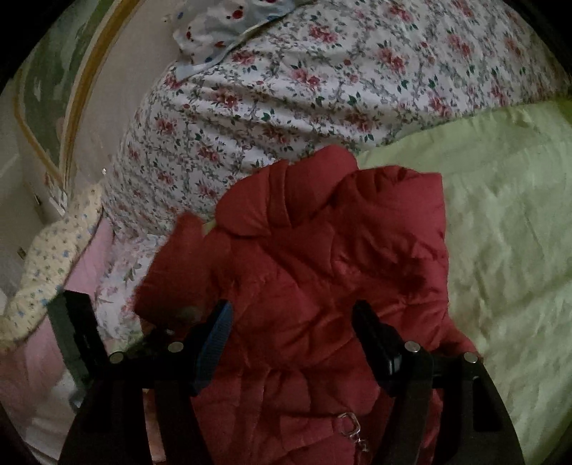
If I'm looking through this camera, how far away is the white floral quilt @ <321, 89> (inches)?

10.8 inches

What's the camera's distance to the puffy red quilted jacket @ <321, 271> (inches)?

8.8 inches

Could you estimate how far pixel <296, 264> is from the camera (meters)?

0.245 meters

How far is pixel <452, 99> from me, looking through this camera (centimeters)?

22.3 centimeters

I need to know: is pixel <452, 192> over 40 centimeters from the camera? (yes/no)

no

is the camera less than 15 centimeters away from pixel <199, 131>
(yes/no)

no

